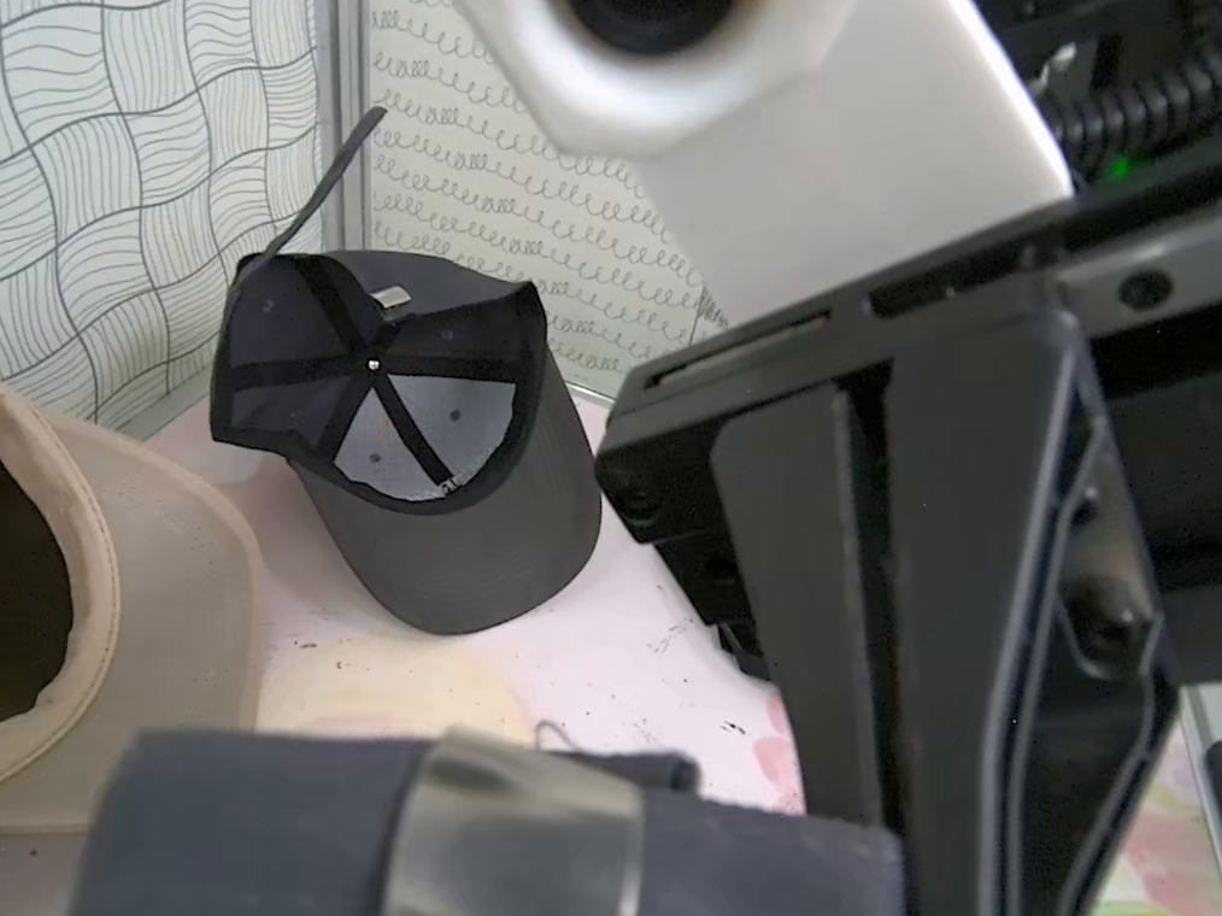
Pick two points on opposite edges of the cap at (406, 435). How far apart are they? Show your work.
Physical size: about 22.5 cm
Opposite edges: (406, 253), (406, 621)
Size in pixels = 621 - 253 = 368 px
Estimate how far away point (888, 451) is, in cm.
9.9
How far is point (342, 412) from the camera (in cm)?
58.5
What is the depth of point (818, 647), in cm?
9.4
